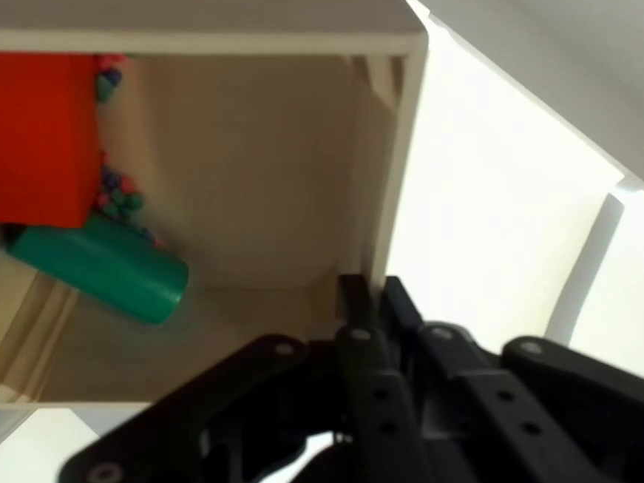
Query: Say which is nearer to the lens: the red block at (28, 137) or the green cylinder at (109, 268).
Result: the red block
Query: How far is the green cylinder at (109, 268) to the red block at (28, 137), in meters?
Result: roughly 0.057 m
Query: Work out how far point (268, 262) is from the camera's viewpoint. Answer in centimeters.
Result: roughly 23.3 cm
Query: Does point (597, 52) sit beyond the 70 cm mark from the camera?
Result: yes
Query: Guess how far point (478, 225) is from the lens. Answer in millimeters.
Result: roughly 1207 mm
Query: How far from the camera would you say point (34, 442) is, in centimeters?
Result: roughly 70.6 cm
